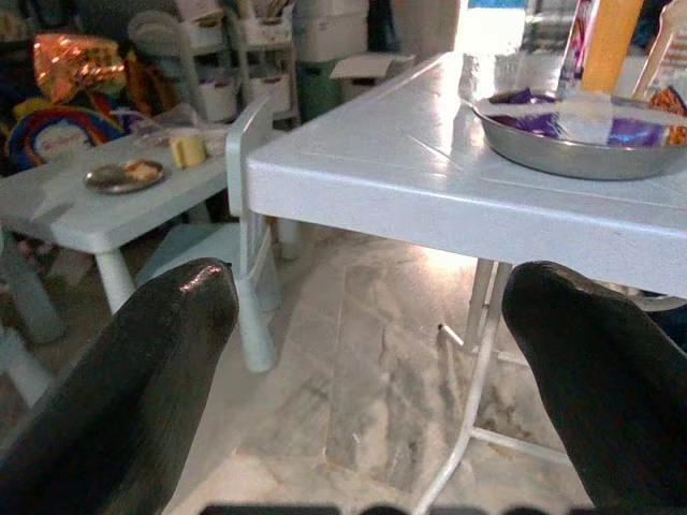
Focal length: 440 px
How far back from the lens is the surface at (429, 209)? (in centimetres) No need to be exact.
I'd say 29 centimetres.
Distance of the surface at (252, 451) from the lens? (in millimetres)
The surface at (252, 451) sits about 936 millimetres away.
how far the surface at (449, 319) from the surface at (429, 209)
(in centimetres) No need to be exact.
I'd say 101 centimetres.
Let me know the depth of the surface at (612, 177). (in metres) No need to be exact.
The camera is 0.30 metres from the surface at (612, 177).
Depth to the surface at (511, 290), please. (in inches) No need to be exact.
Maybe 4 inches.
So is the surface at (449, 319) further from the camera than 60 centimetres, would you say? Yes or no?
Yes.
